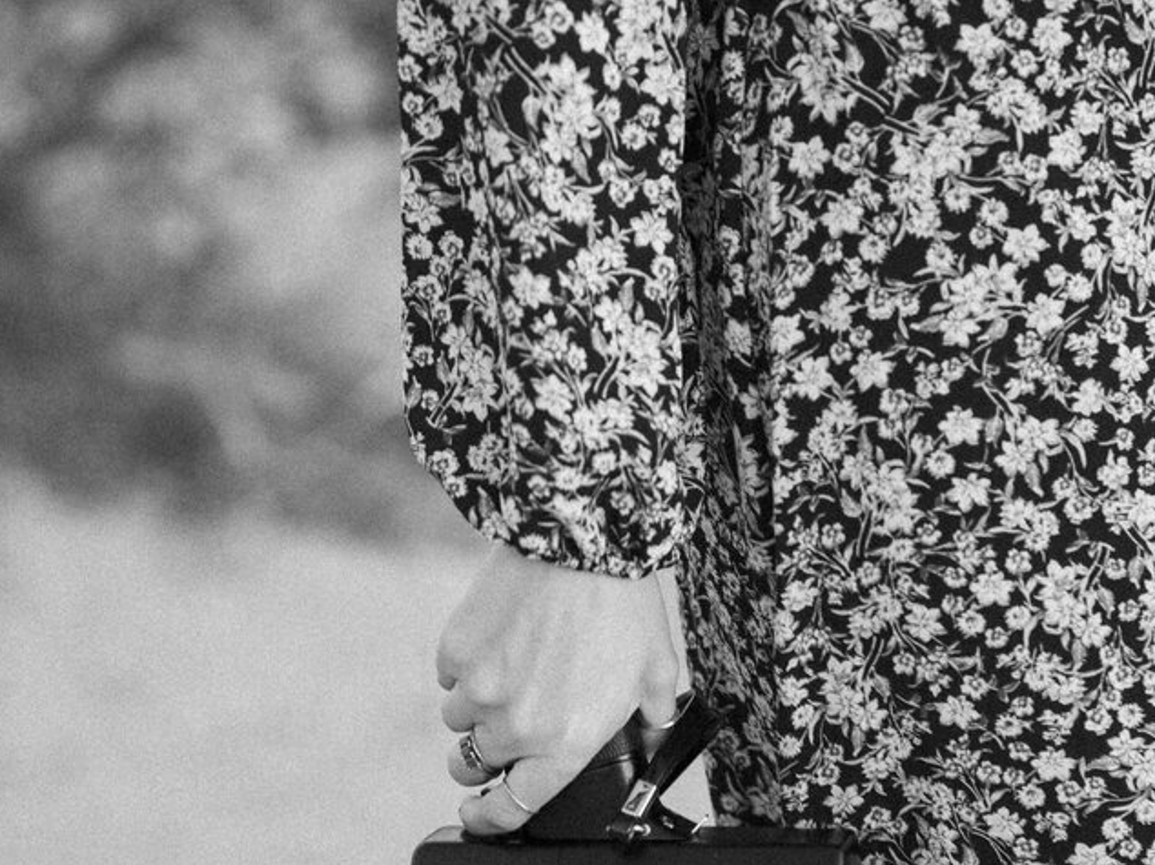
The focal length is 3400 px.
I'd like the distance from the camera to the camera handle. Answer in a sentence.
=> I'd estimate 46.1 inches.
I'd like the distance from the camera to pixel [594, 6]. Answer in a sentence.
=> I'd estimate 43.0 inches.
I'd like the distance from the camera to pixel [461, 37]. Answer in a sentence.
=> I'd estimate 43.5 inches.
I'd like the distance from the camera to pixel [767, 8]. Answer in a sentence.
=> I'd estimate 45.4 inches.
I'd like the distance from the camera to pixel [784, 860]. Answer in a sentence.
=> I'd estimate 45.7 inches.
Find the real distance, not the image one, between pixel [767, 8] and the camera handle at [631, 782]. Answer in a sentence.
=> It's about 10.5 inches.
